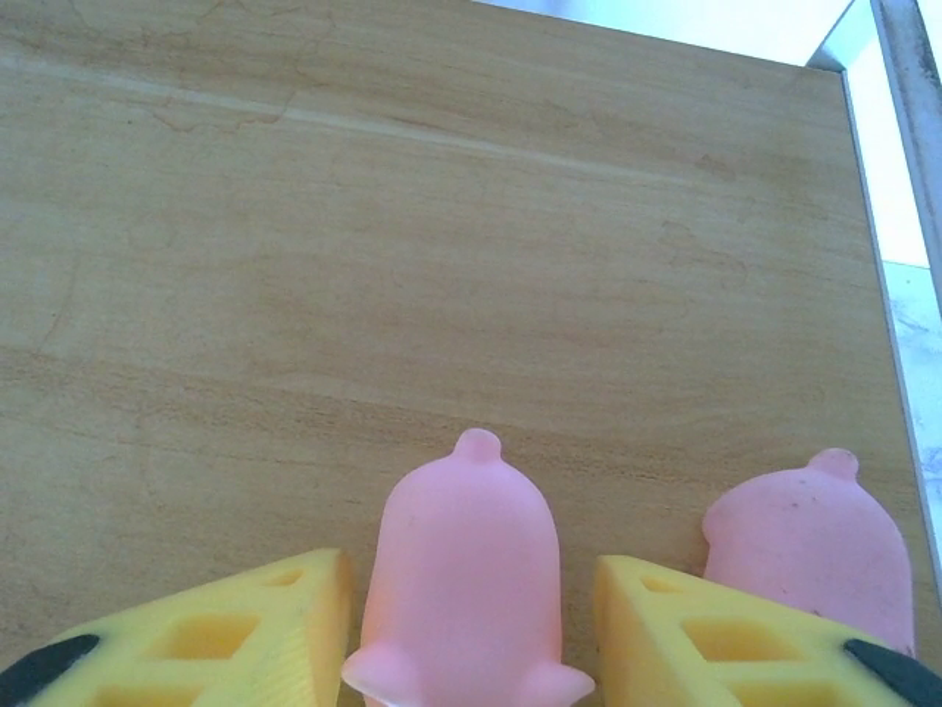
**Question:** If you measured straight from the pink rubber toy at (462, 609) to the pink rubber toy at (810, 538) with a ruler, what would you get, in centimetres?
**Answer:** 5.5 cm

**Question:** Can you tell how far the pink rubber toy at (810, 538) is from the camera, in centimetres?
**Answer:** 8.8 cm

